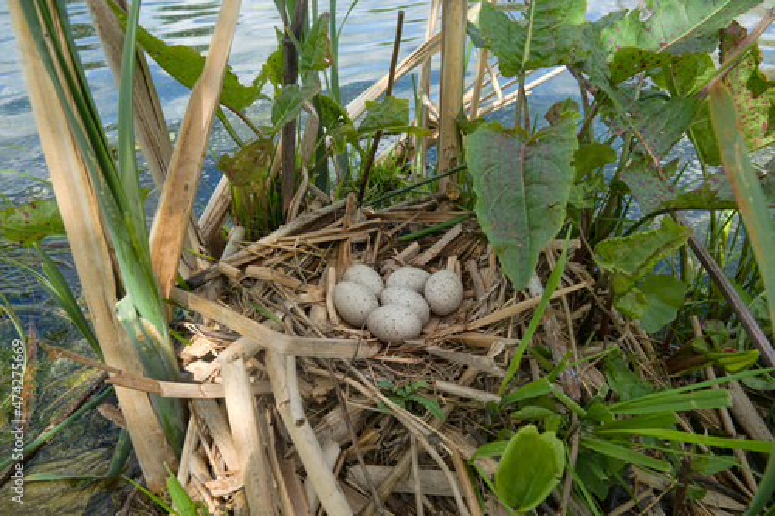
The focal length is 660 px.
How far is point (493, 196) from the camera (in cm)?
49.5
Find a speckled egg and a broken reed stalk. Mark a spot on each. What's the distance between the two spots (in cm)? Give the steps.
Speckled egg: pixel (394, 324), depth ≈ 60.5 cm
Broken reed stalk: pixel (386, 93), depth ≈ 64.4 cm
Gap across the image ≈ 22.0 cm
Depth gap = 64.4 − 60.5 = 3.9 cm
Total distance = √(gap across the image² + depth gap²) = √(22.0² + 3.9²) = 22.3 cm
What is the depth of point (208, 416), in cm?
51.6
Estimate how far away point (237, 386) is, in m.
0.489
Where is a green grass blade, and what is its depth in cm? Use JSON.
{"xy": [537, 315], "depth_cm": 43.9}
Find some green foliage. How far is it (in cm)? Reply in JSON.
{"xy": [521, 189], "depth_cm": 49.5}
